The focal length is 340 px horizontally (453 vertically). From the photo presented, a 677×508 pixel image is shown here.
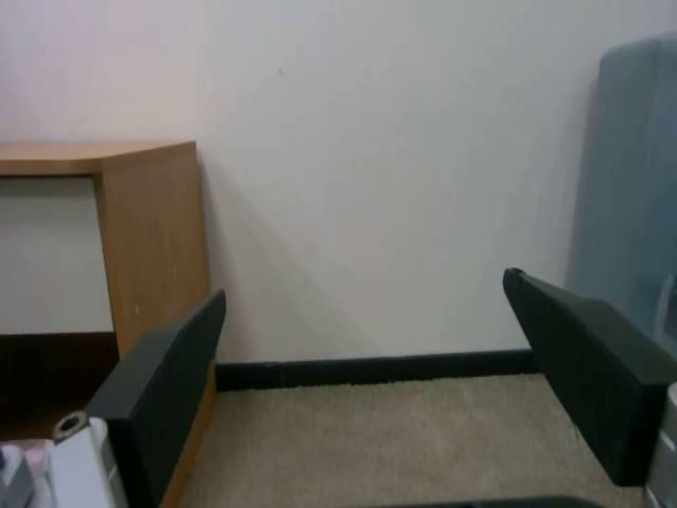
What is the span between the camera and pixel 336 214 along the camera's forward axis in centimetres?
75.4

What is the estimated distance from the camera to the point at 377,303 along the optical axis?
807 millimetres

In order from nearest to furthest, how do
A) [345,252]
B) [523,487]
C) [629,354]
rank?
[629,354], [523,487], [345,252]

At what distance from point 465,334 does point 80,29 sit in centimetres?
95.1

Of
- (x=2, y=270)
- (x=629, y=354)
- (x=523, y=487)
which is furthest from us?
(x=523, y=487)

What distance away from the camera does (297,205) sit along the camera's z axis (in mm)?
744

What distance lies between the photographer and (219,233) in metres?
0.74

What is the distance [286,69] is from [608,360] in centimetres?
69.8

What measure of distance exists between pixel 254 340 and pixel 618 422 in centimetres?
78.4

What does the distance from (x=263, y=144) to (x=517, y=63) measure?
54.8 cm

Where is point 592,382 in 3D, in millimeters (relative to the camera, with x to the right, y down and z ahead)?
(63, 24, 85)

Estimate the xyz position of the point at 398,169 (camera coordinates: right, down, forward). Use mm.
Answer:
(127, -142, 744)

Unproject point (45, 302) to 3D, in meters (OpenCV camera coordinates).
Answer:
(-0.362, 0.042, 0.415)

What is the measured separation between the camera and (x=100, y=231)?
0.40 m

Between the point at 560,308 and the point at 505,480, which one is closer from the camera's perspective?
the point at 560,308

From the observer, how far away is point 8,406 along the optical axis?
2.135 ft

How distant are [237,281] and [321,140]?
302 millimetres

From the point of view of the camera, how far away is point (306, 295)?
79.0 cm

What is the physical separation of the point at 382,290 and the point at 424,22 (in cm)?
43.4

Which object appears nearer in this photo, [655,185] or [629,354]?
[629,354]

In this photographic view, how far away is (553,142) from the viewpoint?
2.469 ft

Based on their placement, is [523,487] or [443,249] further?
[443,249]

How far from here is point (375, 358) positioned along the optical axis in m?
0.84
